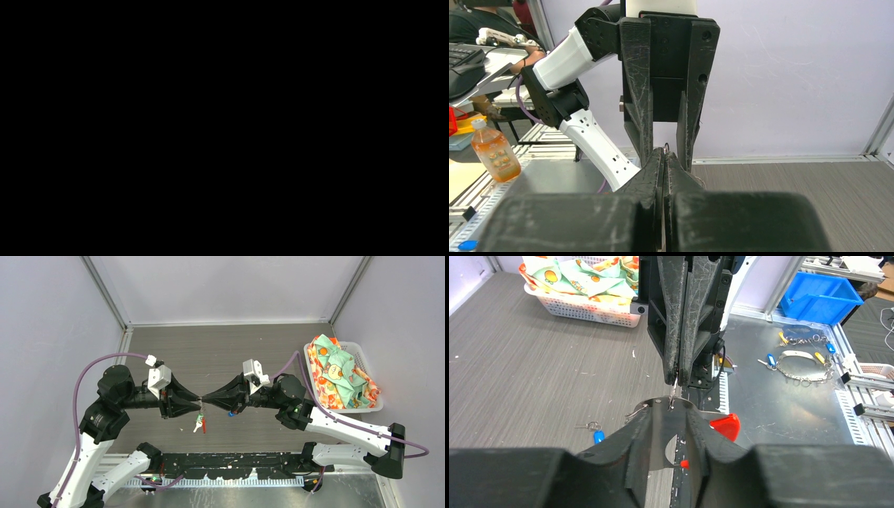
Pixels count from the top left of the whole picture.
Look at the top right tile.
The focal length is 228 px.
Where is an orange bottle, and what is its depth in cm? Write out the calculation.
Pixel: (497, 152)
Edges: (476, 122), (511, 179)
Span in the image = sqrt((511 - 476)^2 + (179 - 122)^2) = 67 px
Physical span ≈ 19.9 cm
Depth = focal length * physical span / span in the image = 228 * 19.9 / 67 = 67.7 cm
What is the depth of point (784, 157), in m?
0.780
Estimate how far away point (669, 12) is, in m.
0.186
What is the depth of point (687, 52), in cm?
17.9
